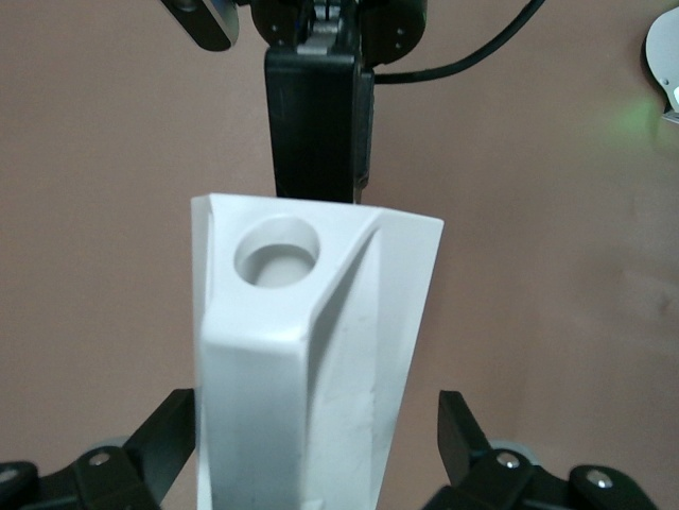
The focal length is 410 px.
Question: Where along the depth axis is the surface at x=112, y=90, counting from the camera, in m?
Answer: 0.492

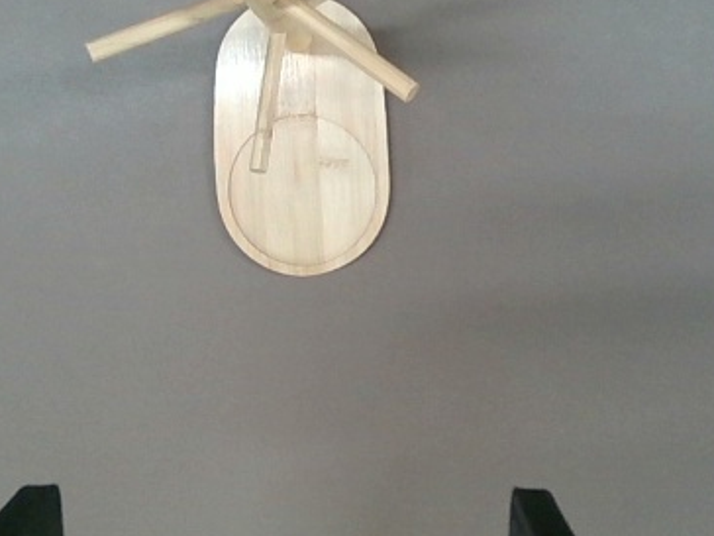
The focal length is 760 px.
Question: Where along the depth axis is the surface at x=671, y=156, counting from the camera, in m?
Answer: 0.610

